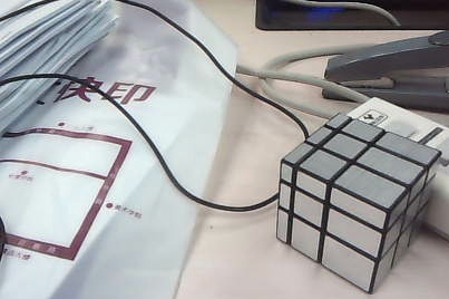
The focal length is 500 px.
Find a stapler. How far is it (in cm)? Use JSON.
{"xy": [436, 71], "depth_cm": 37.1}
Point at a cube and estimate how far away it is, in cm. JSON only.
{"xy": [354, 182], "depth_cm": 23.9}
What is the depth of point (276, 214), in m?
0.278
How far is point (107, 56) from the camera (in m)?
0.422
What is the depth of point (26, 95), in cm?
34.2
